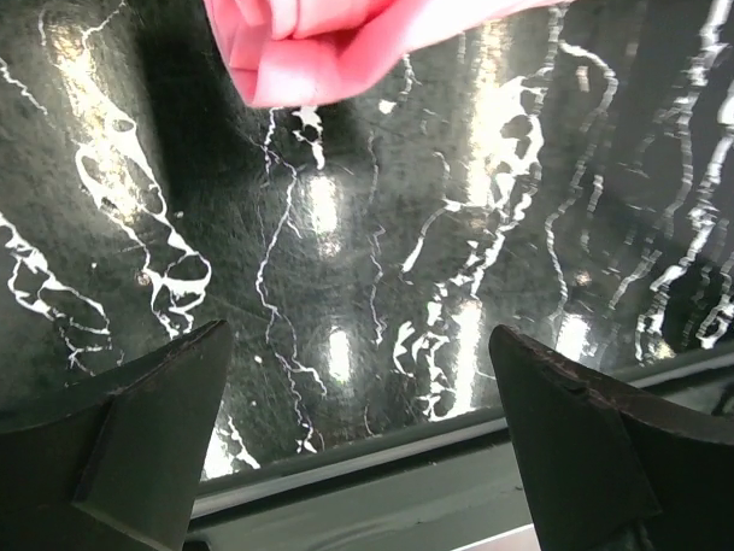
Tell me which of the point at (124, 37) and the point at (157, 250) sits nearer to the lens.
The point at (124, 37).
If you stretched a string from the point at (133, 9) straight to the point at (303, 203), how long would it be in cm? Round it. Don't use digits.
Nine centimetres.
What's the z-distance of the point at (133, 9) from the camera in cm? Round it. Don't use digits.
Fifteen centimetres.
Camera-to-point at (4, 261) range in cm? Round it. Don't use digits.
Seventeen centimetres.
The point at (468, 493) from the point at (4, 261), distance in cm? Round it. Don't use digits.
Thirty-two centimetres.
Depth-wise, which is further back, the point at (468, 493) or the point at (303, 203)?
The point at (468, 493).
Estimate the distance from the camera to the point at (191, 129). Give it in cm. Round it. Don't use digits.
Seventeen centimetres.
